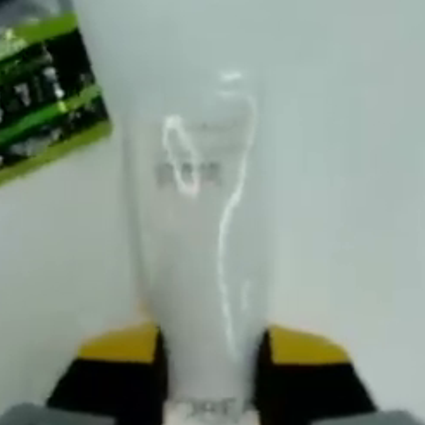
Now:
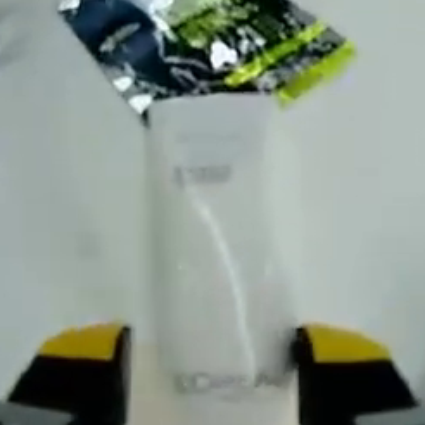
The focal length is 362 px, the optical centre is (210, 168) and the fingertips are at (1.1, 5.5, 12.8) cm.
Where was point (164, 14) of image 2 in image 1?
out of view
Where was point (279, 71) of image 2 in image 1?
[29, 140]
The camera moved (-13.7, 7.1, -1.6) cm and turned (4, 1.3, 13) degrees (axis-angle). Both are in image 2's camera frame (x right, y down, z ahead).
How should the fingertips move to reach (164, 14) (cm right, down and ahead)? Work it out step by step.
In image 1: out of view, so can't triangulate
Depth ~ 20.3 cm
Right of the camera ~ -2.7 cm
Down from the camera ~ -9.2 cm
From the fingertips = (right, down, depth) - fingertips = (-2.7, -9.2, 20.3) - (1.1, 5.5, 12.8) = (-3.8, -14.7, 7.5) cm
Is that point where the fingertips would close? no
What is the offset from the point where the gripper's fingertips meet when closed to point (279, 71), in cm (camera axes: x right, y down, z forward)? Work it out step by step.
In image 1: (29, 140)
Lens distortion: too large to triangulate
Depth ~ 18.3 cm
Right of the camera ~ 3.6 cm
Down from the camera ~ -5.1 cm
From the fingertips = (right, down, depth) - fingertips = (3.6, -5.1, 18.3) - (1.1, 5.5, 12.8) = (2.5, -10.6, 5.5) cm
Is that point where the fingertips would close? no
